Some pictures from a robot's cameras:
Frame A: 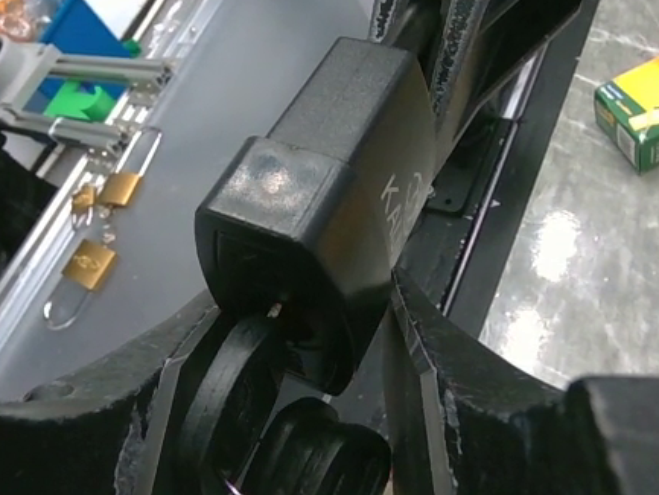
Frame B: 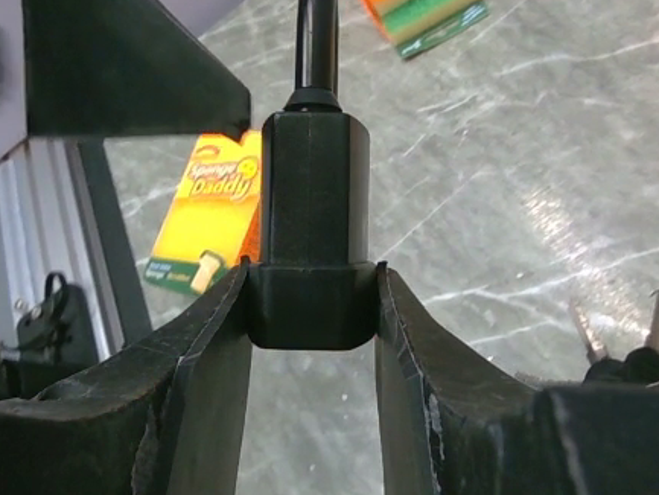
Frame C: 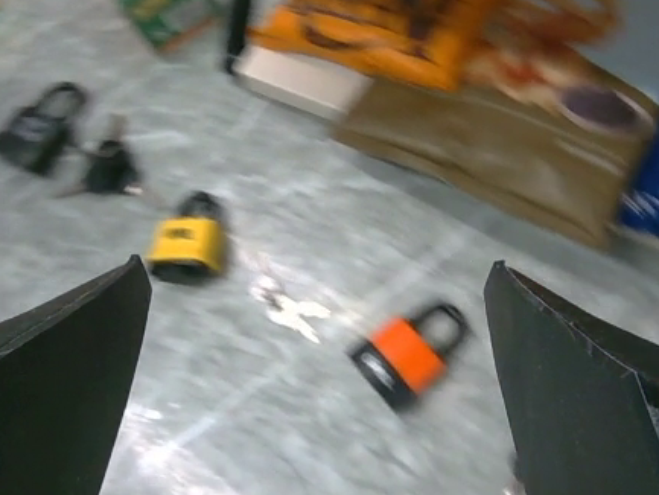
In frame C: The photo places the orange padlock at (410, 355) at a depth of 0.366 m.
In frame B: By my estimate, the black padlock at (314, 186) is 0.120 m from the camera.
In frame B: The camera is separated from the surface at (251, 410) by 0.065 m.
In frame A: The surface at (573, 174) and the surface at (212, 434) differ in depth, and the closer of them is the surface at (212, 434).
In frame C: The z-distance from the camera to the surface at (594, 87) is 0.346 m.
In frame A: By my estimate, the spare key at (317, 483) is 0.093 m from the camera.
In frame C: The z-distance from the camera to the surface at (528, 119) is 0.353 m.
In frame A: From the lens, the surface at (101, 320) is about 0.686 m away.
